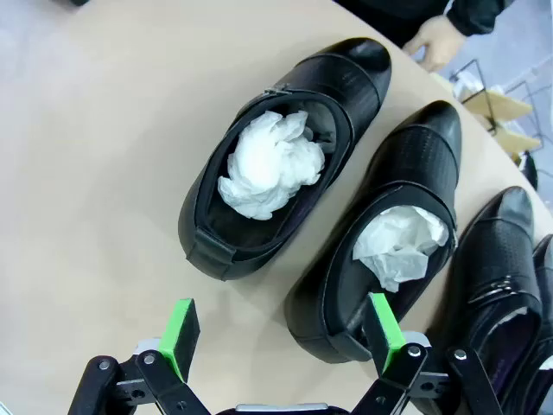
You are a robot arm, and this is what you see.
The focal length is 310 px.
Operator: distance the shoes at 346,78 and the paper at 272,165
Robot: Approximately 4.2 inches.
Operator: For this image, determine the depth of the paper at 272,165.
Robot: Approximately 7.7 inches.
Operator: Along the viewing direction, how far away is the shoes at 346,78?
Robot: Approximately 9.3 inches.
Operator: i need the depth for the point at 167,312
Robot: Approximately 9.5 inches.
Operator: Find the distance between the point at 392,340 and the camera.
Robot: Approximately 3.8 inches.
